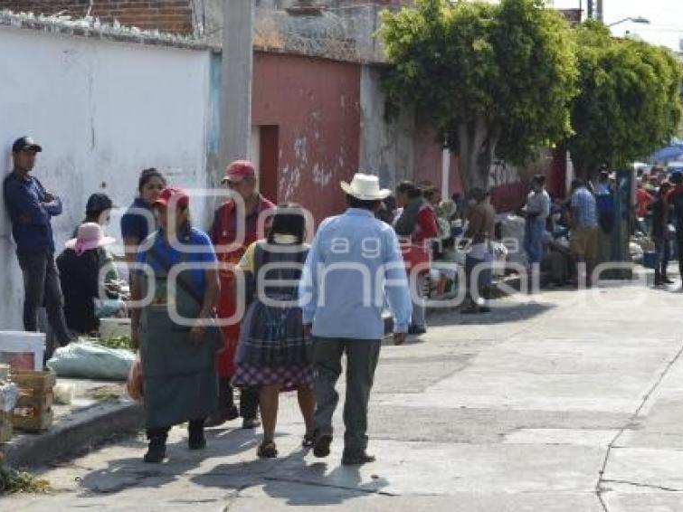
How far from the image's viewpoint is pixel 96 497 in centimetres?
889

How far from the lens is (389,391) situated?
42.0ft

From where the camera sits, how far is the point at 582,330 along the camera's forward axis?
58.1 ft

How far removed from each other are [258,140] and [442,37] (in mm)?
4051

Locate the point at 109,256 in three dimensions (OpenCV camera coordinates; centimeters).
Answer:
(-211, 0, 1374)

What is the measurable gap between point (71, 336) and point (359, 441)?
4.49 m

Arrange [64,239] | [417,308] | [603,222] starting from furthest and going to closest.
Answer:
1. [603,222]
2. [417,308]
3. [64,239]

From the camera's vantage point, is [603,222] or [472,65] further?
[603,222]

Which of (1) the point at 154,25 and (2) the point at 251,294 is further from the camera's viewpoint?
(1) the point at 154,25

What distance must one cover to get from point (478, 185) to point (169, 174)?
324 inches

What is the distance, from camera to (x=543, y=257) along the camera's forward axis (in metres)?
24.9

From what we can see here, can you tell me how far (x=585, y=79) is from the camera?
27.0 m

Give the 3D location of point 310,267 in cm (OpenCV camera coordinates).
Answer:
(-20, 7, 969)

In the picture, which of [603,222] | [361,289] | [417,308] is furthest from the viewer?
[603,222]

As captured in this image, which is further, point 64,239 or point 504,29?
point 504,29

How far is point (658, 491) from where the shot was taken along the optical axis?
28.2 feet

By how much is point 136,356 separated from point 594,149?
697 inches

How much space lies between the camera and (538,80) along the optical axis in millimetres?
22040

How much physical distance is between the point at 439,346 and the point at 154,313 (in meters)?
6.88

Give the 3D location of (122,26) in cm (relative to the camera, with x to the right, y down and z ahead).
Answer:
(-246, -257, 1693)

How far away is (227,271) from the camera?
10796 mm

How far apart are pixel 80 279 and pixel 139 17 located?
6.35m

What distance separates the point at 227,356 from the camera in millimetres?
10968
